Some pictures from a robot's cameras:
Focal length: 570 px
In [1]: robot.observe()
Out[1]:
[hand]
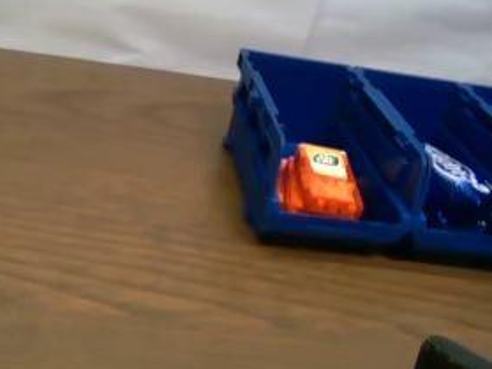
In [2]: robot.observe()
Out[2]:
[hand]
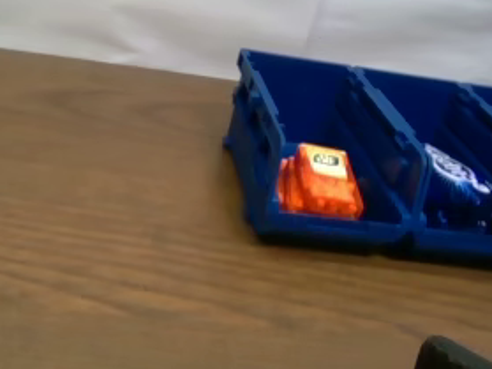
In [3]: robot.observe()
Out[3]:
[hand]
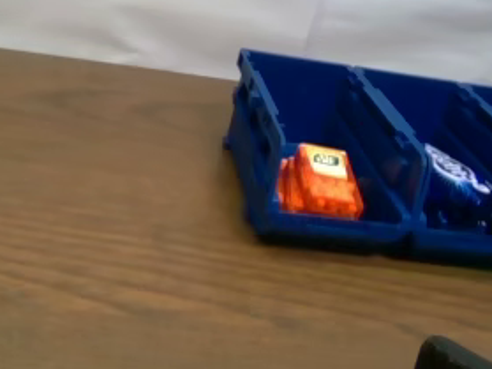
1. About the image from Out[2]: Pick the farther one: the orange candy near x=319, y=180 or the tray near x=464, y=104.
the tray
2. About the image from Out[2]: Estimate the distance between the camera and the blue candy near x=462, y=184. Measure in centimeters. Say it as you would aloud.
forty-five centimetres
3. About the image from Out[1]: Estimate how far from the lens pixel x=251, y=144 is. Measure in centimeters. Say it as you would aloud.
forty-three centimetres
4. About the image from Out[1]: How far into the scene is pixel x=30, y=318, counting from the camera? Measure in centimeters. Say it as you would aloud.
thirty centimetres
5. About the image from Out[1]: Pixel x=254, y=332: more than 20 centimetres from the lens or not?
yes
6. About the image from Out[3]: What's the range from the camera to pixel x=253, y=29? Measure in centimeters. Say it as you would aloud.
sixty centimetres
